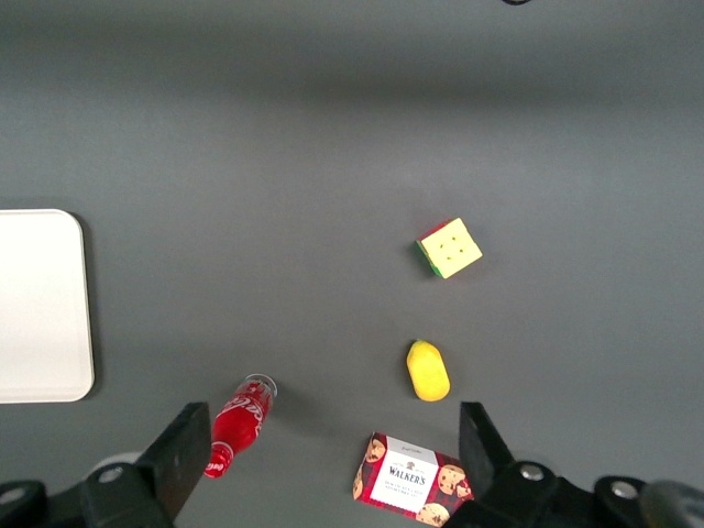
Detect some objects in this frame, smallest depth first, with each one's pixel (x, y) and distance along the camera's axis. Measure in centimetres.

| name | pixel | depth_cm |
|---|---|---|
| red soda bottle | [240, 420] | 47.9 |
| yellow puzzle cube | [449, 248] | 53.1 |
| red cookie box | [420, 484] | 57.3 |
| white plastic tray | [46, 355] | 58.0 |

